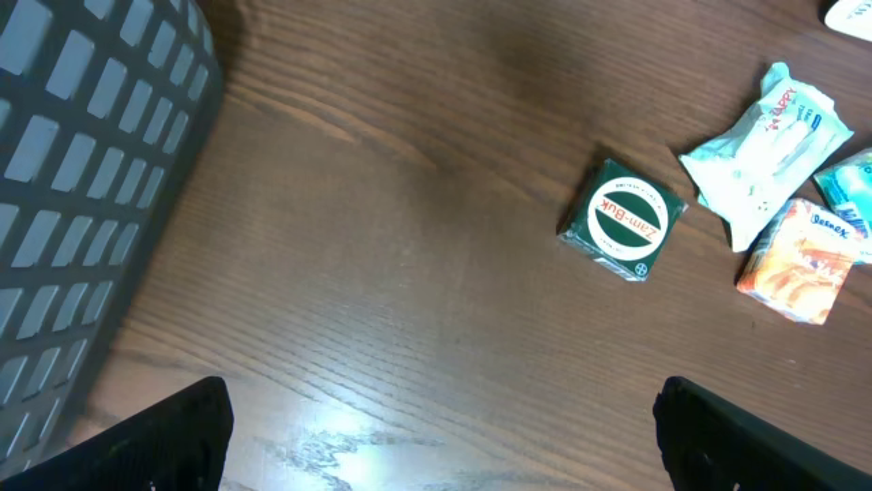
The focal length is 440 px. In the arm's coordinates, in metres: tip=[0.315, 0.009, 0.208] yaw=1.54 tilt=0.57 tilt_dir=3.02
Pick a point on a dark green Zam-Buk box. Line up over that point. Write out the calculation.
Dark green Zam-Buk box: pixel (628, 212)
Where the gripper would land: (417, 327)
Error right in the image ≈ 0.141 m
Error up in the image ≈ 0.079 m
Image right, in the arm's axes = (cos(yaw), sin(yaw)) = (cos(1.54), sin(1.54)) = (0.031, 1.000)
Image up, in the arm's axes = (-sin(yaw), cos(yaw)) = (-1.000, 0.031)
Move = error right × image right + error up × image up = 0.141 × (0.031, 1.000) + 0.079 × (-1.000, 0.031) = (-0.075, 0.143) m
New position = tip + move = (0.315, 0.009) + (-0.075, 0.143) = (0.240, 0.152) m
Length of the move = √((-0.075)² + 0.143²) = 0.161 m
Lined up already (within 0.02 m)? 0.161 ≥ 0.02, so no
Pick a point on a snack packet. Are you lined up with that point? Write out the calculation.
Snack packet: pixel (750, 168)
Where the gripper would land: (417, 327)
Error right in the image ≈ 0.221 m
Error up in the image ≈ 0.109 m
Image right, in the arm's axes = (cos(yaw), sin(yaw)) = (cos(1.54), sin(1.54)) = (0.031, 1.000)
Image up, in the arm's axes = (-sin(yaw), cos(yaw)) = (-1.000, 0.031)
Move = error right × image right + error up × image up = 0.221 × (0.031, 1.000) + 0.109 × (-1.000, 0.031) = (-0.102, 0.224) m
New position = tip + move = (0.315, 0.009) + (-0.102, 0.224) = (0.213, 0.233) m
Length of the move = √((-0.102)² + 0.224²) = 0.246 m
Lined up (within 0.02 m)? 0.246 ≥ 0.02, so no
